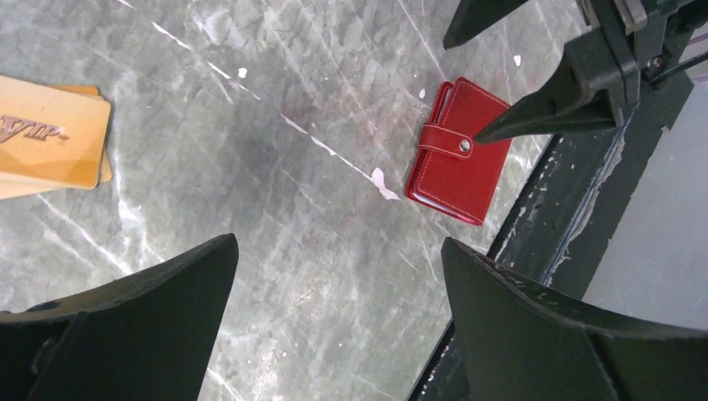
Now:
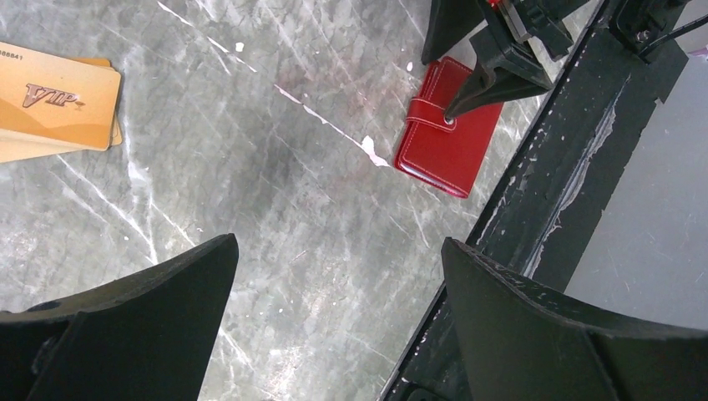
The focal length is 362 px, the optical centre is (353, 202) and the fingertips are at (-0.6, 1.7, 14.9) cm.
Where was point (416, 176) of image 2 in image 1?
[428, 205]
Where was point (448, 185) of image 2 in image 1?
[461, 213]
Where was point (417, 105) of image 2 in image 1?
[430, 132]
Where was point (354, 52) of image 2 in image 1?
[365, 78]
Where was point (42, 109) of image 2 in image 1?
[19, 144]
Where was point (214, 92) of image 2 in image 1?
[215, 122]
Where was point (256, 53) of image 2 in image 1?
[261, 80]
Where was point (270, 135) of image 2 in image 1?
[275, 169]
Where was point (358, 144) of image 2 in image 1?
[368, 176]
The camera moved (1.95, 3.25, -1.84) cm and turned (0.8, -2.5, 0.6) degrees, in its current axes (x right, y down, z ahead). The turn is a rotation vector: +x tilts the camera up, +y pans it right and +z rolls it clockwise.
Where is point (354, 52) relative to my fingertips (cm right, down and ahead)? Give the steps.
Same point in image 1: (365, 78)
Lens distortion: small
Without the rotation = (365, 78) rotated by (-0.8, 2.5, -0.6) degrees = (379, 83)
Parallax in y = 83 − 52 = 31 px
Pixels from centre = 83 − 202 = -119 px
Depth = (focal length × move down − pixels from centre × move ahead) / parallax = (362 × 3.25 − (-119) × (-1.84)) / 31 = (1176.5 − 218.96) / 31 = 957.54 / 31 = 30.9 cm
Right of the camera ≈ 0.1 cm
Down from the camera ≈ -13.0 cm
Offset = (right, down, depth) − fingertips = (0.1, -13.0, 30.9) − (-0.6, 1.7, 14.9) = (0.7, -14.7, 16.0) cm
Between the fingers? no
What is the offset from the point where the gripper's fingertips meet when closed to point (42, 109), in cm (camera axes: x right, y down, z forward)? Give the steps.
Same point in image 1: (19, 144)
Lens distortion: small
Without the rotation = (19, 144) rotated by (-0.8, 2.5, -0.6) degrees = (47, 155)
Parallax in y = 155 − 109 = 46 px
Pixels from centre = 155 − 202 = -47 px
Depth = (focal length × move down − pixels from centre × move ahead) / parallax = (362 × 3.25 − (-47) × (-1.84)) / 46 = (1176.5 − 86.48) / 46 = 1090.02 / 46 = 23.7 cm
Right of the camera ≈ -20.7 cm
Down from the camera ≈ -6.2 cm
Offset = (right, down, depth) − fingertips = (-20.7, -6.2, 23.7) − (-0.6, 1.7, 14.9) = (-20.1, -7.9, 8.8) cm
Between the fingers? no
